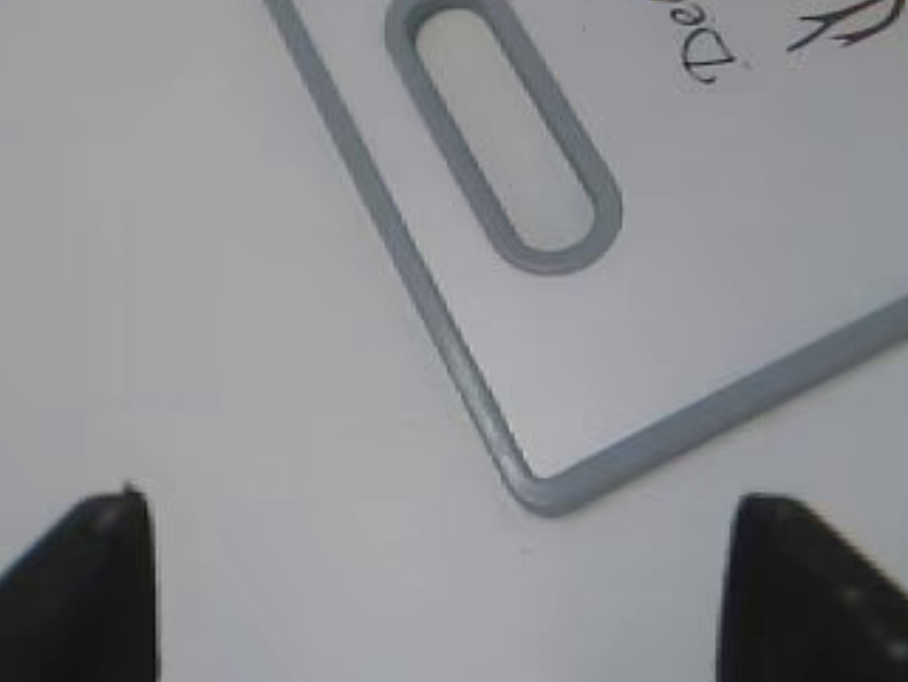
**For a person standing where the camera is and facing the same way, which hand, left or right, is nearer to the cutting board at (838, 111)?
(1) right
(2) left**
1

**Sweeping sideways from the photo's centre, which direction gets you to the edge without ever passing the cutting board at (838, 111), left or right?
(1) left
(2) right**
1

